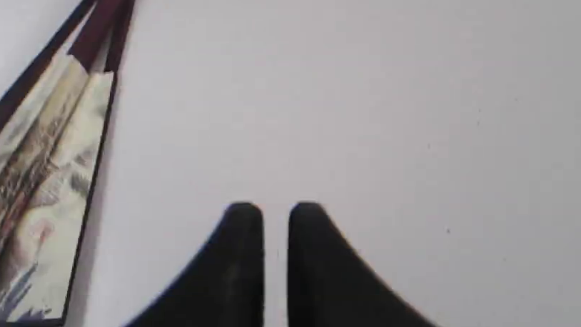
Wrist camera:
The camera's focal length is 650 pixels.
The distance between the lens and the spot at column 569, row 228 is 37.6 cm.
The distance between the lens and the spot at column 352, row 290 is 8.5 cm.
The distance between the lens and the spot at column 519, row 313 is 35.1 cm.
The distance between the lens and the fan @ column 16, row 173 is 41.3 cm.
The distance between the lens and the spot at column 160, row 280 is 38.1 cm.
The distance between the lens and the spot at column 70, row 80 is 46.8 cm.
The 3D distance between the fan @ column 16, row 173 and the spot at column 519, row 313 comes to 30.8 cm.
